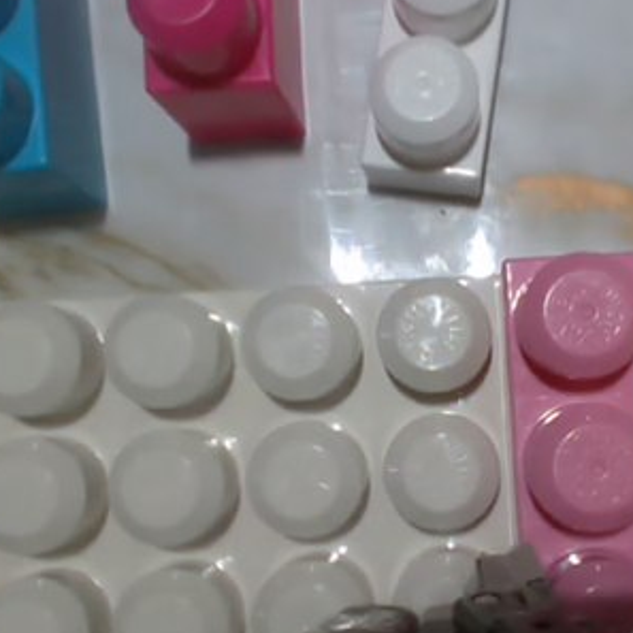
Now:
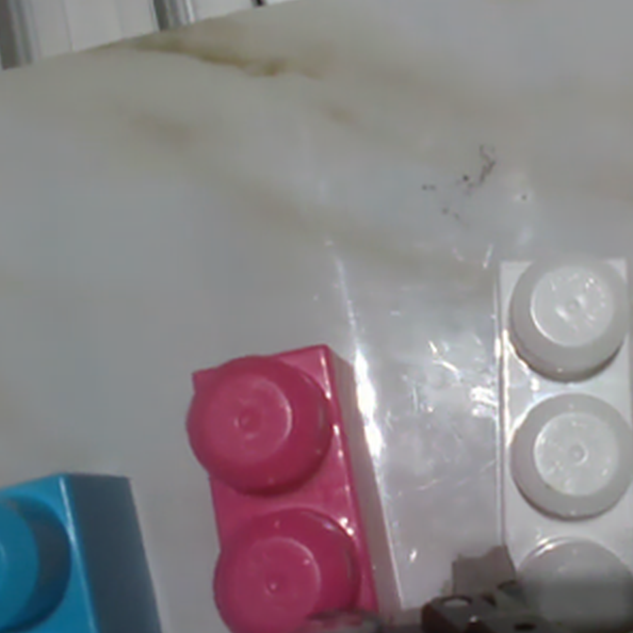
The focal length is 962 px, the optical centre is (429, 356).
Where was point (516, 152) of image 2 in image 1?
out of view
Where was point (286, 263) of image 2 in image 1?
out of view
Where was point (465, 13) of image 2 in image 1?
out of view
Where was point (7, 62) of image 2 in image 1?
out of view
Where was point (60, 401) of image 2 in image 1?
out of view
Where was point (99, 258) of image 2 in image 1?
out of view
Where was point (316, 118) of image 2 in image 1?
out of view
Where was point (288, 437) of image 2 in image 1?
out of view
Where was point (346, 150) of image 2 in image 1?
out of view
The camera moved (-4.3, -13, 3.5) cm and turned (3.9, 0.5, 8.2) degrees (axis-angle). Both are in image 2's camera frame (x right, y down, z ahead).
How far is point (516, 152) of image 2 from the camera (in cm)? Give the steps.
Match in image 1: out of view, so can't triangulate
Estimated depth ≈ 25.4 cm
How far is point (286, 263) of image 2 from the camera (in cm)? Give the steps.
Match in image 1: out of view, so can't triangulate
Estimated depth ≈ 25.3 cm
